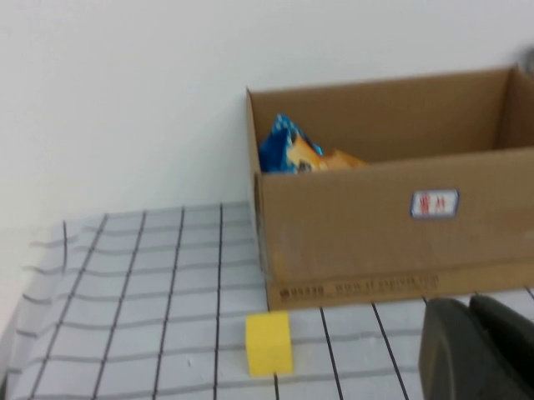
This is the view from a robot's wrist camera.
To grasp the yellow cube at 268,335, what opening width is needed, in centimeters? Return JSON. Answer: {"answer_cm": 3.5}
